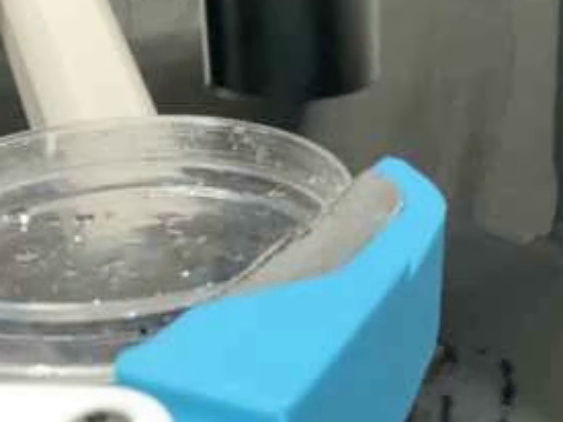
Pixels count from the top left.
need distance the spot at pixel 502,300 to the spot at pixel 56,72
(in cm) 17.6 centimeters.
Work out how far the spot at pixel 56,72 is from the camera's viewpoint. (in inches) 13.3 inches.
